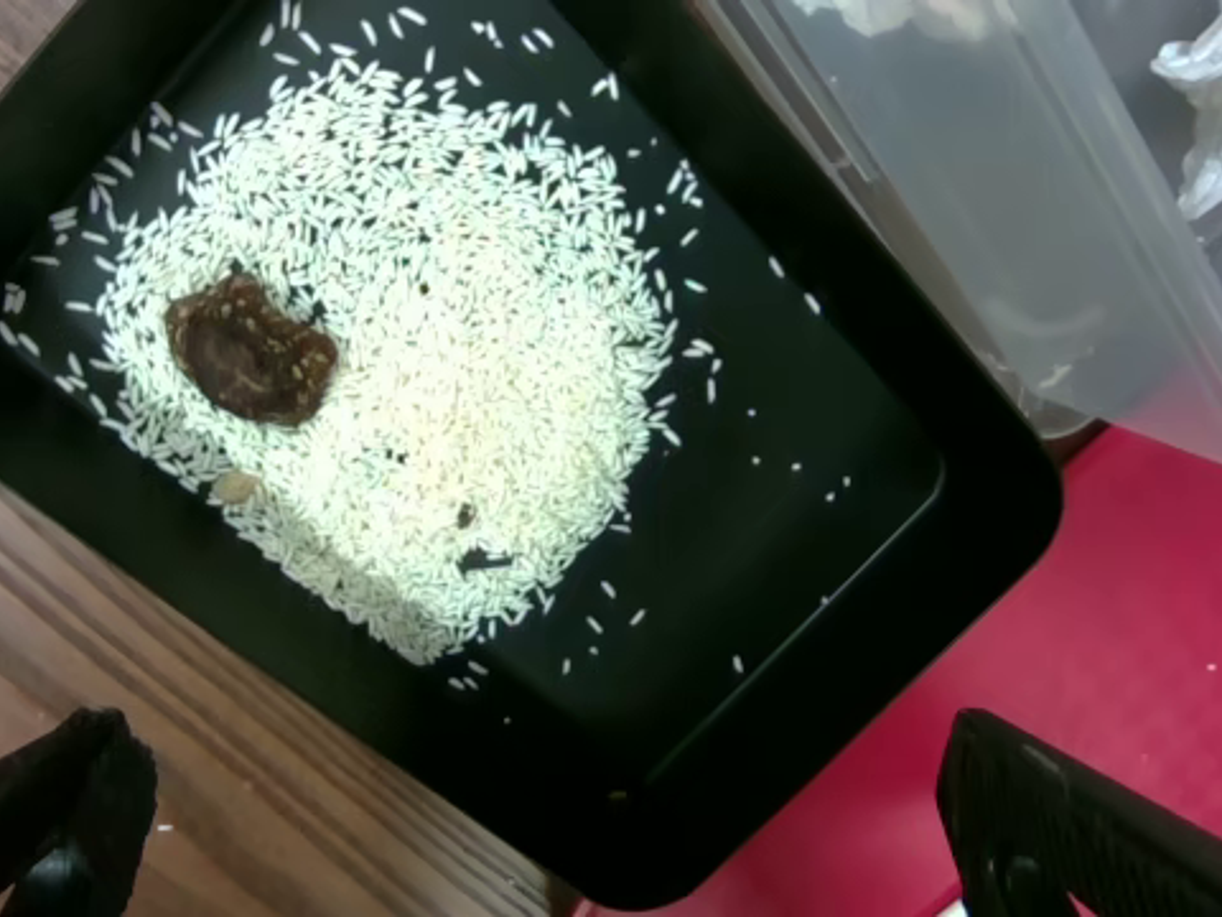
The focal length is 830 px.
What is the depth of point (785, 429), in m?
0.257
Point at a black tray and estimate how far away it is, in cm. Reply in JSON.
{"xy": [622, 765], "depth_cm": 28.2}
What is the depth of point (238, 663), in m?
0.254
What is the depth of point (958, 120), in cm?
20.0
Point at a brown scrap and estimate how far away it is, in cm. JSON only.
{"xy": [258, 360], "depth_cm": 20.6}
